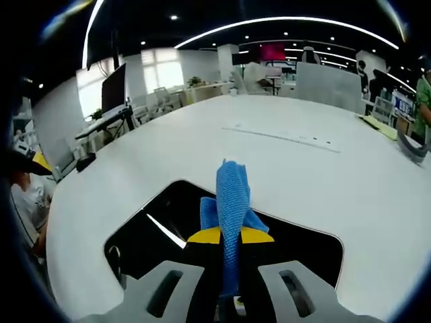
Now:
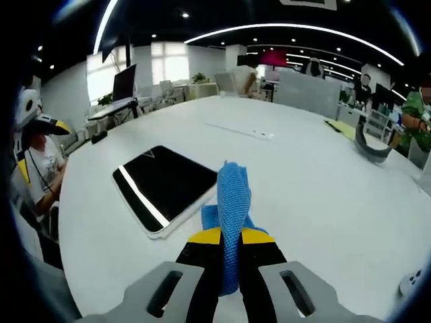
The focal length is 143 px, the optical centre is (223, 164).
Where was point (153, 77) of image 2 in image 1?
[146, 85]
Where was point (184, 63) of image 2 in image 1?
[177, 68]
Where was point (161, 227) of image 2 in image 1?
out of view
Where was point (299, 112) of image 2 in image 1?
[327, 107]
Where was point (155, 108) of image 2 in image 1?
[152, 117]
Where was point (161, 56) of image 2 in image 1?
[153, 63]
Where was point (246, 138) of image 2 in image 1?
[316, 151]
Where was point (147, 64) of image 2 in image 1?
[138, 73]
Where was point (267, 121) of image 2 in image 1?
[313, 122]
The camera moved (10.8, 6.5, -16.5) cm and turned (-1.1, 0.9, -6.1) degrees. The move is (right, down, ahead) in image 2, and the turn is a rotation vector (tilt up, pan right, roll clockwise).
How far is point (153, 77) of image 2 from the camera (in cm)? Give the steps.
In image 1: (146, 85)
Lens distortion: too large to triangulate
Depth by eye ≈ 375.9 cm
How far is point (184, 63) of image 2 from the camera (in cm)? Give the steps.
In image 1: (177, 68)
Lens distortion: too large to triangulate
Depth by eye ≈ 431.7 cm
